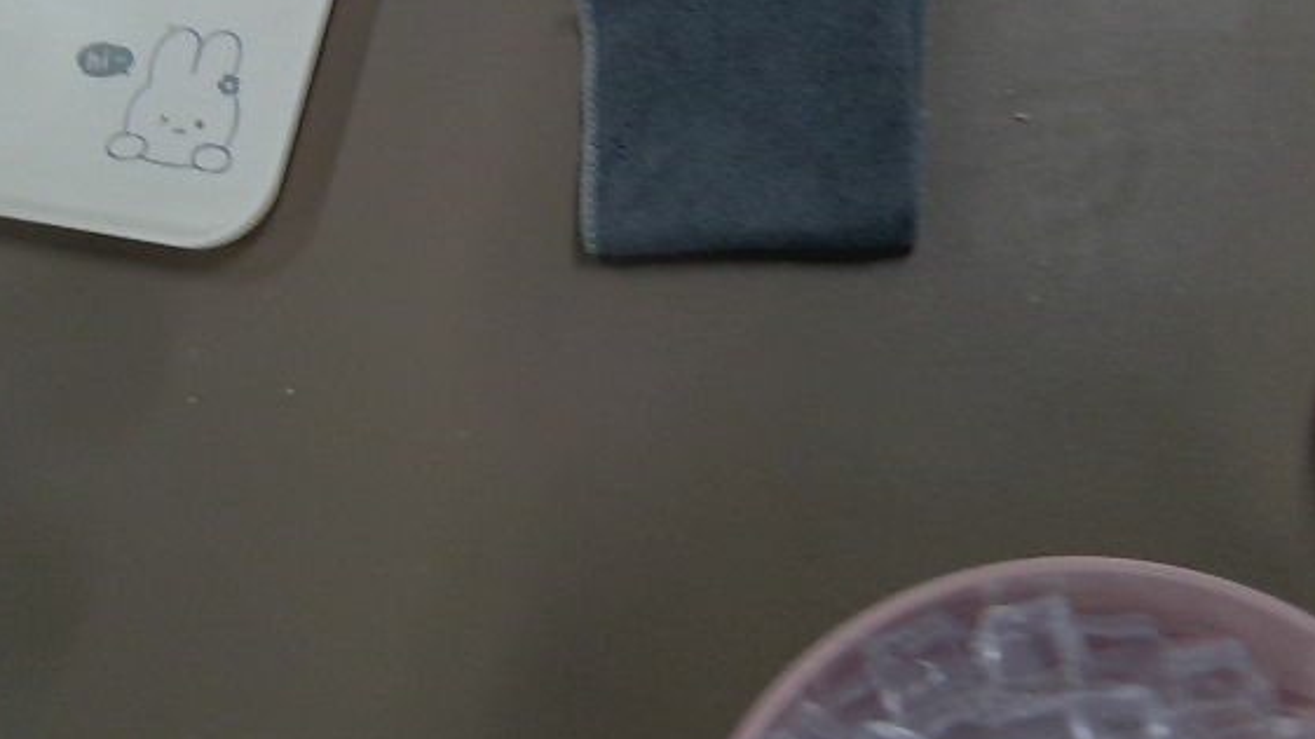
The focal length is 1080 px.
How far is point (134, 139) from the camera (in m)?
0.464
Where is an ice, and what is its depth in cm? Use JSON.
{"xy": [1027, 646], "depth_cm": 29.5}
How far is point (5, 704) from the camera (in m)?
0.427
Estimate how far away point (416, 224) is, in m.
0.432
